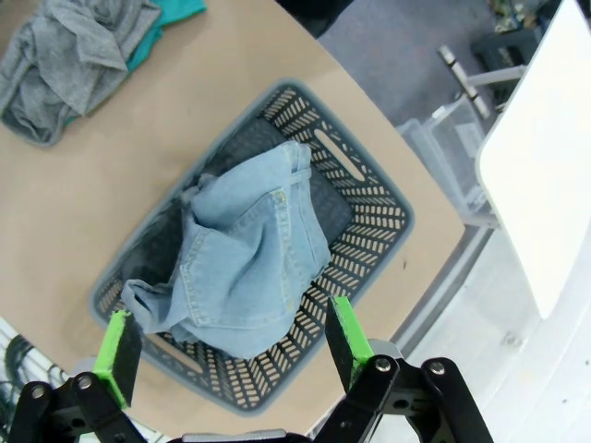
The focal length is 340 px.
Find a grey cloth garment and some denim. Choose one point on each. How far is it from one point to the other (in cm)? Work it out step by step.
Grey cloth garment: pixel (62, 65), depth ≈ 27.9 cm
Denim: pixel (255, 246), depth ≈ 30.6 cm
Difference in the image plane ≈ 30.4 cm
Depth difference = 30.6 − 27.9 = 2.7 cm
Straight-line distance = √(difference in the image plane² + depth difference²) = √(30.4² + 2.7²) = 30.5 cm
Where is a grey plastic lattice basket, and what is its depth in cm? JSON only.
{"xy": [364, 216], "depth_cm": 44.4}
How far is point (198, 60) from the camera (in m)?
0.382
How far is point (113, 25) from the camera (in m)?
0.296
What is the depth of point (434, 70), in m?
1.501
